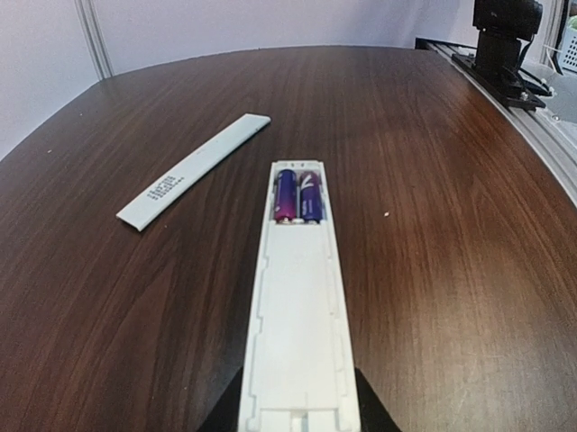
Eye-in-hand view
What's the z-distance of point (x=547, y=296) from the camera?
0.117 m
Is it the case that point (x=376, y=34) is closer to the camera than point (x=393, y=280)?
no
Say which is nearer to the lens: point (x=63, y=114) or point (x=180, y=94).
point (x=180, y=94)
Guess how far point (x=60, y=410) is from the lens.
0.094 m
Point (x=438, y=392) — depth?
0.097 m
